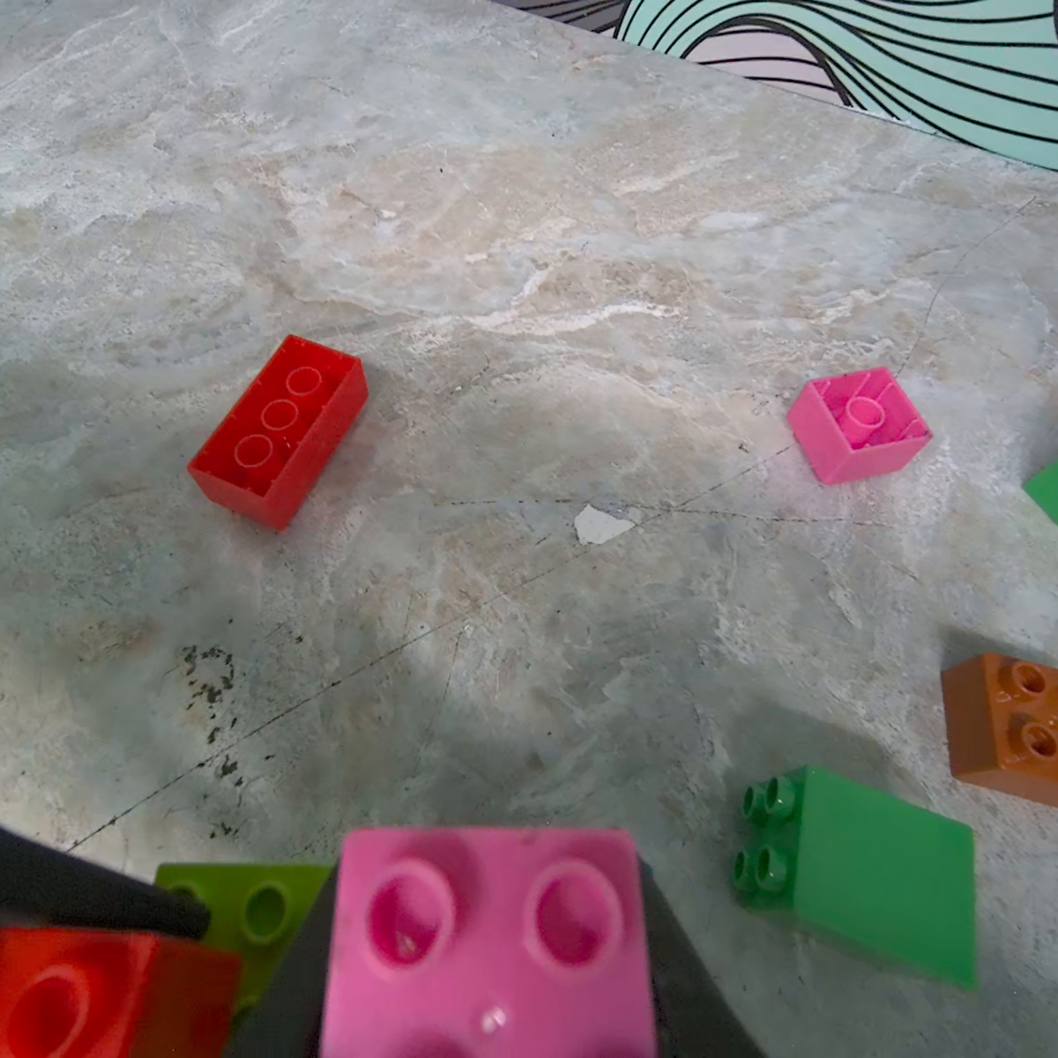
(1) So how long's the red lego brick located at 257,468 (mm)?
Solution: Best guess, 66mm.
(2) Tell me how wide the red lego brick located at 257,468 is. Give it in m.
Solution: I'd say 0.037m.
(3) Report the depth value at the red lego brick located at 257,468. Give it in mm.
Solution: It's about 198mm away.
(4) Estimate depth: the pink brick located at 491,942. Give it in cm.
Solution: I'd estimate 5.5cm.
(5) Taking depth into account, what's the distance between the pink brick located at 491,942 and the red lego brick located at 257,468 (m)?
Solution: I'd say 0.170m.
